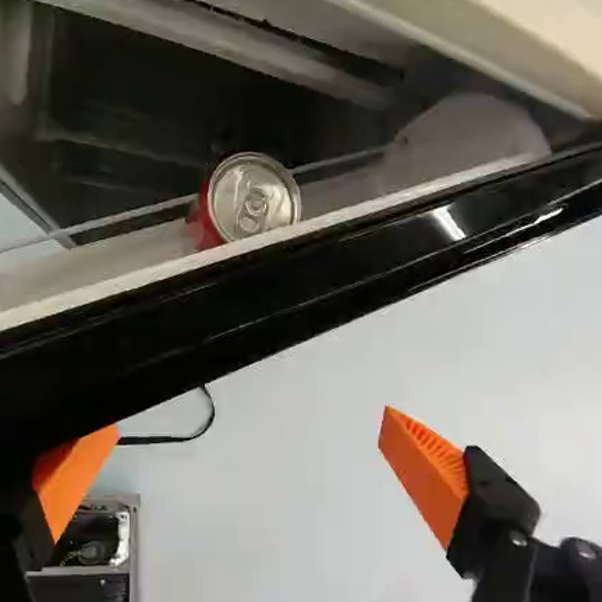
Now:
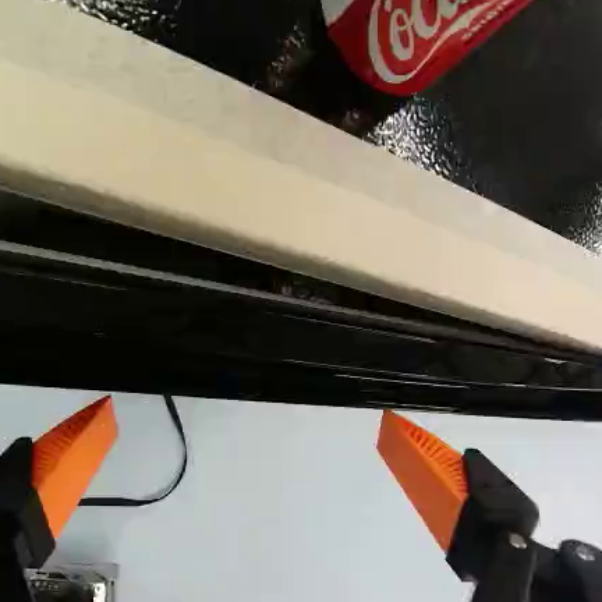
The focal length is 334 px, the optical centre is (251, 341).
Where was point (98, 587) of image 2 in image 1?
[122, 515]
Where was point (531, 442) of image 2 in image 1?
[545, 358]
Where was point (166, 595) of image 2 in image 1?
[191, 524]
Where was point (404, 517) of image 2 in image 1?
hidden
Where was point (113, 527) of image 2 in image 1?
[132, 464]
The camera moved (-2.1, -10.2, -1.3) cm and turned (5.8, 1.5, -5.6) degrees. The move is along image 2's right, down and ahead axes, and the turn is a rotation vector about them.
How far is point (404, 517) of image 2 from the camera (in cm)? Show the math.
In image 1: hidden, so can't triangulate
Depth by eye ~ 120.2 cm
